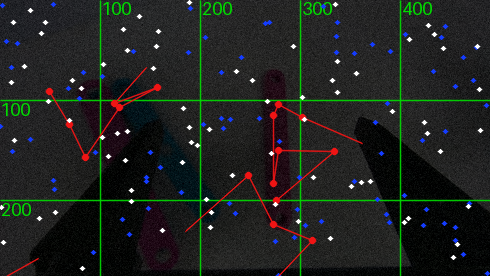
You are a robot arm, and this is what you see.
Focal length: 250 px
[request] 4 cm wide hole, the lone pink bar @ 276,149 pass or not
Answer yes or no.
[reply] yes
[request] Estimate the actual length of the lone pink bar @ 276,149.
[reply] roughly 12.9 cm
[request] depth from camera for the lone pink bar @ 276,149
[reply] roughly 19.4 cm
